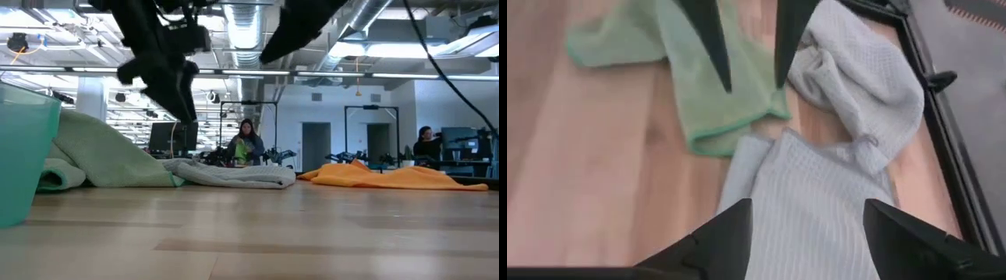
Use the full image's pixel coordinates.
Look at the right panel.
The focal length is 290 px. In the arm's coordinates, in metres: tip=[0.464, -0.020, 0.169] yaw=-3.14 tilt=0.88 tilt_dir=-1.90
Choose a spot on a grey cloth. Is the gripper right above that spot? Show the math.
Grey cloth: at (807, 237)
Going straight down, the gripper lands at: (720, 260)
Gap right in the image ≈ 0.089 m
Gap up in the image ≈ 0.027 m
Image right, in the arm's axes = (cos(yaw), sin(yaw)) = (cos(-3.14), sin(-3.14)) = (-1.000, -0.002)
Image up, in the arm's axes = (-sin(yaw), cos(yaw)) = (0.002, -1.000)
Move = gap right × image right + gap up × image up = 0.089 × (-1.000, -0.002) + 0.027 × (0.002, -1.000) = (-0.089, -0.027) m
New position = tip + move = (0.464, -0.020) + (-0.089, -0.027) = (0.375, -0.047) m
Length of the move = √((-0.089)² + (-0.027)²) = 0.093 m
Lined up (within 0.02 m)? 0.093 ≥ 0.02, so no
